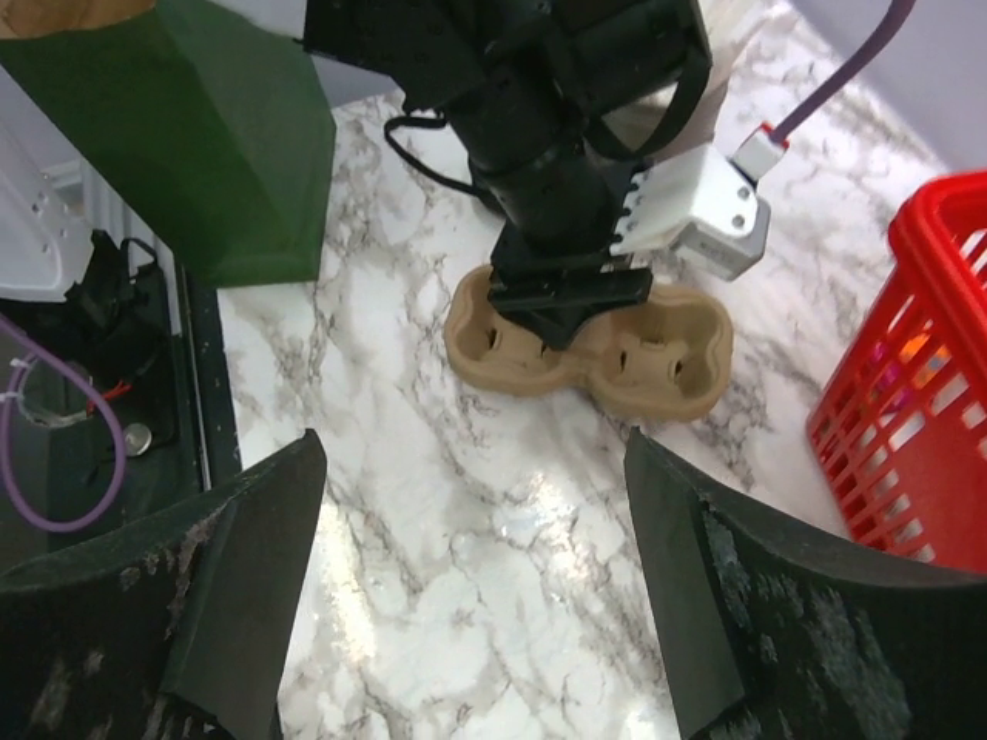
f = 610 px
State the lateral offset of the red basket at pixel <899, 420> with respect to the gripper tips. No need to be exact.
Right 23 cm

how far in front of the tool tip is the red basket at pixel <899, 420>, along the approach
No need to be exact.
About 11 cm

